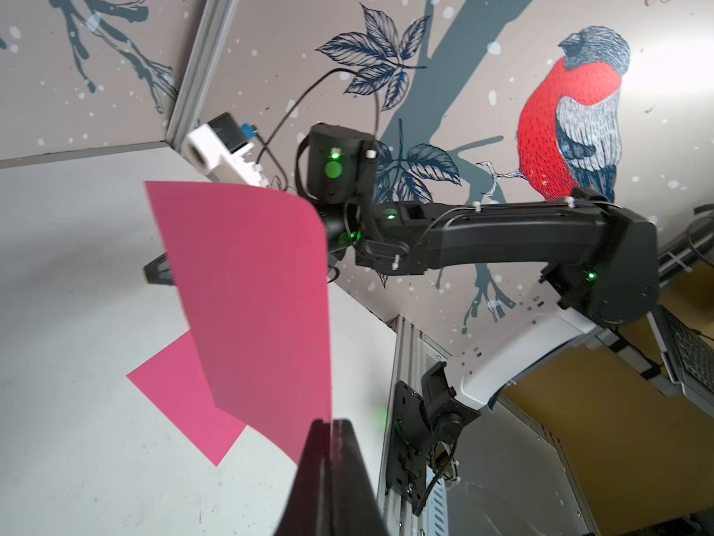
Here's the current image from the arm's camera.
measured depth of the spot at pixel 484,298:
776 mm
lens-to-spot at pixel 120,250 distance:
436 mm
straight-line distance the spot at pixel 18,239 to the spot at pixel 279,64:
552 mm
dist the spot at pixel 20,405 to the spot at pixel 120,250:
231 mm
